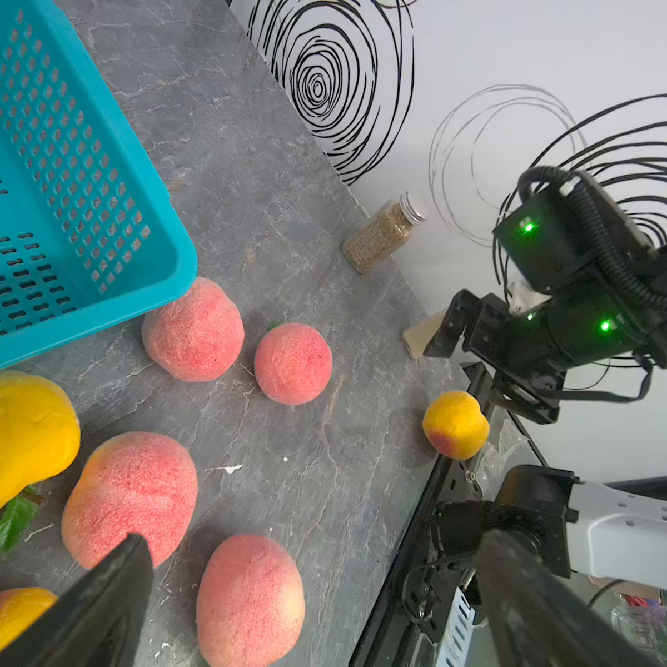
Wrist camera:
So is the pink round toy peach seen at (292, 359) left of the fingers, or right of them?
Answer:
Left.
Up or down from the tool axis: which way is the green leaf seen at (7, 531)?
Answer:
Down.
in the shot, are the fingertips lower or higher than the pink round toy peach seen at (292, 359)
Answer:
Lower.
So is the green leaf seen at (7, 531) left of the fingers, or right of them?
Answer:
Left.
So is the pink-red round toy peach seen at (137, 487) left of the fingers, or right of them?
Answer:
Left.
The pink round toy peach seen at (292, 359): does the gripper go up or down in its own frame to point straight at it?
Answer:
Down.
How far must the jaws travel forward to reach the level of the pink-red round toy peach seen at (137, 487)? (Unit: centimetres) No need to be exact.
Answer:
9 centimetres.
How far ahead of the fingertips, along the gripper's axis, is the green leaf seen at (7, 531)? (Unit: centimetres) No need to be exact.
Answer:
8 centimetres.
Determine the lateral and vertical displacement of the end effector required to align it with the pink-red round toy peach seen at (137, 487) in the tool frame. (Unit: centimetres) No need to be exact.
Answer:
Left by 10 centimetres; down by 8 centimetres.
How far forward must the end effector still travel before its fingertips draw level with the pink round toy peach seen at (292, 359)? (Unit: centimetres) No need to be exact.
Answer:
22 centimetres.
